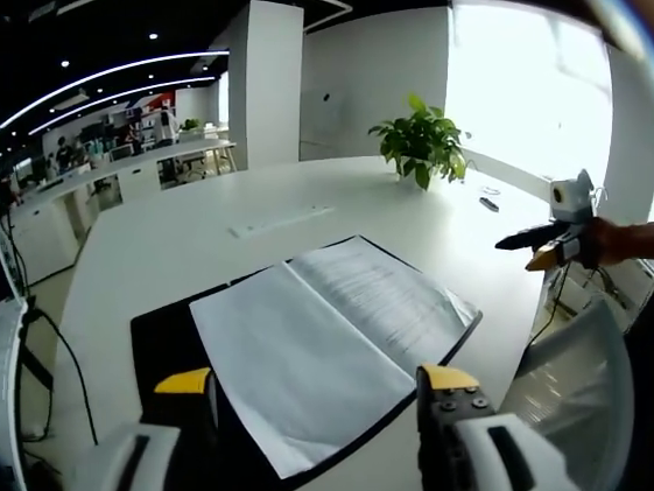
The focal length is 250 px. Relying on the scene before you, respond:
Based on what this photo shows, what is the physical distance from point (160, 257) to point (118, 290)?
0.416 ft

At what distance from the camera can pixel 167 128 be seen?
330.4 cm

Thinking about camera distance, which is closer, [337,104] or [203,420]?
[203,420]

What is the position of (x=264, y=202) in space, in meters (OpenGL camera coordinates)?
(-0.187, 0.131, -0.714)

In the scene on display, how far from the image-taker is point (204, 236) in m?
0.529

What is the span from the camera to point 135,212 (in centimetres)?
66.2

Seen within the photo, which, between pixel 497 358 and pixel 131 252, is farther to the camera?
pixel 131 252

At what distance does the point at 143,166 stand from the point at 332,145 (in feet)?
8.094

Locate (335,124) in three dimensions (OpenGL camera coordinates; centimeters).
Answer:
(12.7, 168.7, -313.4)

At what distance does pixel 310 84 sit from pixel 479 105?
2446 millimetres

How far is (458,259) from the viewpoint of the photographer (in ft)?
1.617

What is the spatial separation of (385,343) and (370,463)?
0.509 ft

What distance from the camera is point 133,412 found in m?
0.169

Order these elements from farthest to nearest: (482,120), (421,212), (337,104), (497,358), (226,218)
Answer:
(337,104) > (482,120) > (421,212) > (226,218) > (497,358)

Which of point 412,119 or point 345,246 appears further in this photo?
point 412,119

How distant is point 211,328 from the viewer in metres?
0.303

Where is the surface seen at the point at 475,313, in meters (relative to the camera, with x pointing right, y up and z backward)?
(0.240, -0.105, -0.334)

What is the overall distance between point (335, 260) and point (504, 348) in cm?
33.2

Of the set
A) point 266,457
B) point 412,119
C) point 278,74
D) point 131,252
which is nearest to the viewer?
point 266,457

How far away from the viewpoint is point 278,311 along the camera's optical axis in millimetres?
335

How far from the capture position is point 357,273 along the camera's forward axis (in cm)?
41.5

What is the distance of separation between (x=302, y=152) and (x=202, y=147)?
197.3cm

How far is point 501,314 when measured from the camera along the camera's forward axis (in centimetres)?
34.5
